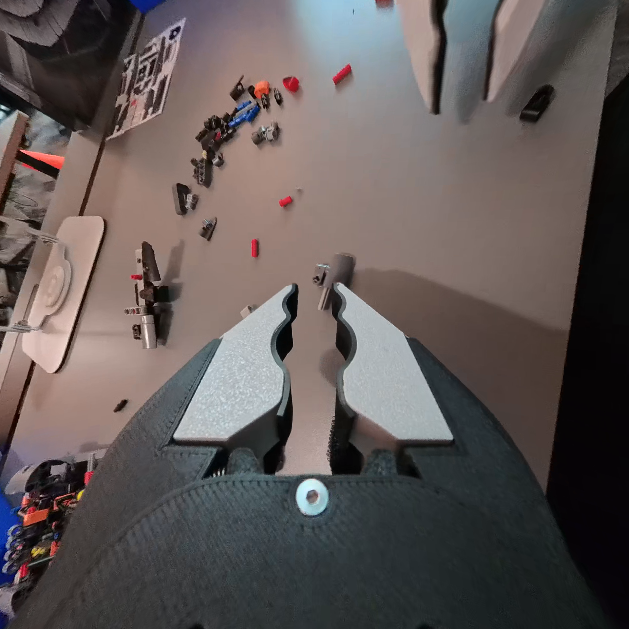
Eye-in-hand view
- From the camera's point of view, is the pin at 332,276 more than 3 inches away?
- yes
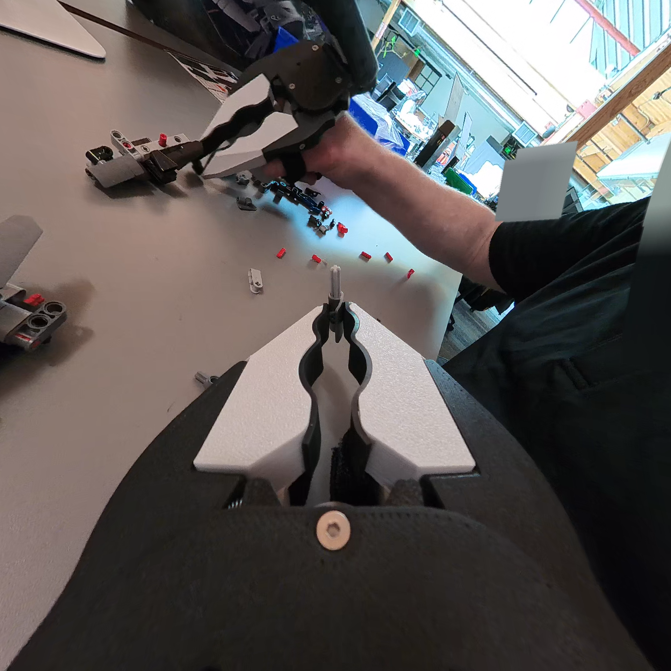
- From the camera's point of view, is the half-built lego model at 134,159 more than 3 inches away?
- yes
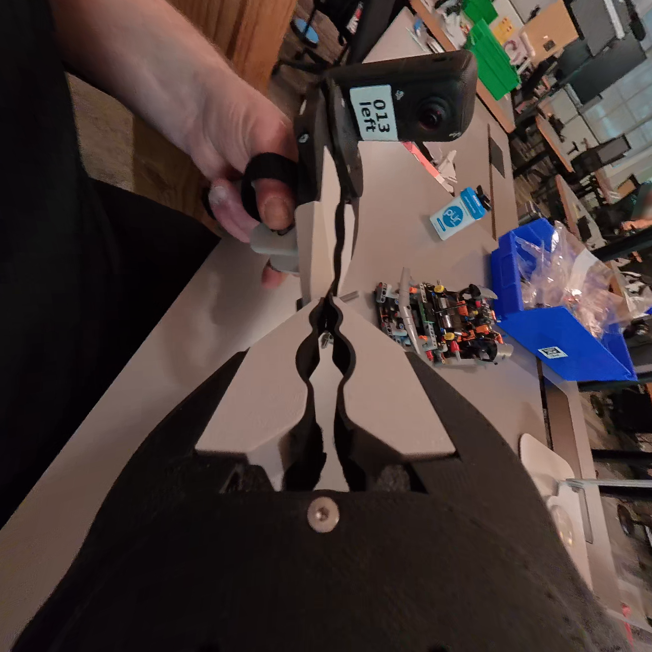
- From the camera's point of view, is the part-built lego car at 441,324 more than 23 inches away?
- no
